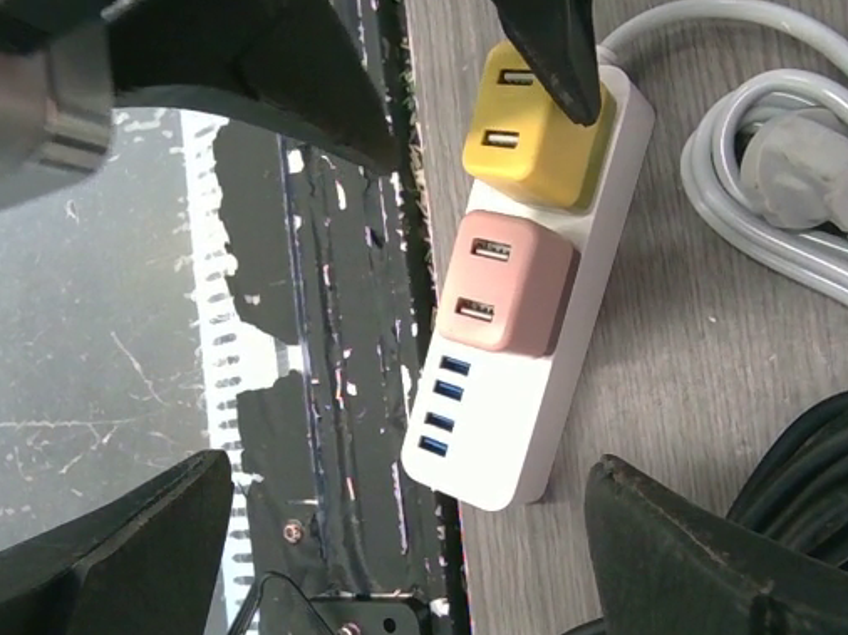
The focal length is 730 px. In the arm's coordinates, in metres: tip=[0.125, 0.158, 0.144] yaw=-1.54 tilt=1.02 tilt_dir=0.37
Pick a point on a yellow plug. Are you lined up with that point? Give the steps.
Yellow plug: pixel (532, 154)
Where the gripper would land, going straight down: (584, 448)
Offset right in the image ≈ 0.009 m (as if seen from straight overhead; perspective puts the point's pixel left of the landing spot)
Offset up in the image ≈ 0.085 m
Image right, in the arm's axes = (cos(yaw), sin(yaw)) = (cos(-1.54), sin(-1.54)) = (0.031, -1.000)
Image up, in the arm's axes = (-sin(yaw), cos(yaw)) = (1.000, 0.031)
Move = offset right · image right + offset up · image up = 0.009 · (0.031, -1.000) + 0.085 · (1.000, 0.031) = (0.085, -0.006) m
New position = tip + move = (0.125, 0.158) + (0.085, -0.006) = (0.210, 0.152) m
Length of the move = √(0.085² + (-0.006)²) = 0.085 m
Lined up (within 0.02 m)? 0.085 ≥ 0.02, so no
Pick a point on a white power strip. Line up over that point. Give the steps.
White power strip: pixel (501, 394)
Where the gripper would land, going straight down: (584, 448)
Offset right in the image ≈ -0.020 m
Offset up in the image ≈ 0.020 m
Image right, in the arm's axes = (cos(yaw), sin(yaw)) = (cos(-1.54), sin(-1.54)) = (0.031, -1.000)
Image up, in the arm's axes = (-sin(yaw), cos(yaw)) = (1.000, 0.031)
Move = offset right · image right + offset up · image up = -0.020 · (0.031, -1.000) + 0.020 · (1.000, 0.031) = (0.019, 0.021) m
New position = tip + move = (0.125, 0.158) + (0.019, 0.021) = (0.144, 0.179) m
Length of the move = √(0.019² + 0.021²) = 0.028 m
Lined up already (within 0.02 m)? 0.028 ≥ 0.02, so no
